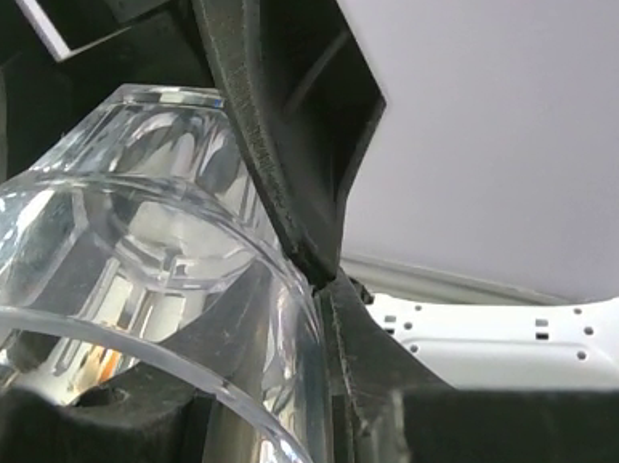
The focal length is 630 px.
Query: Can you tell if the surface at (x=406, y=225) is more than 300 mm away from the camera? Reply YES or NO.
Result: YES.
Query: The surface at (x=106, y=90) vs the surface at (x=489, y=186): is the first one farther from the camera? Reply YES or NO.
Result: NO.
Query: I'd like the distance from the camera to the surface at (x=586, y=234).
Result: Approx. 731 mm.
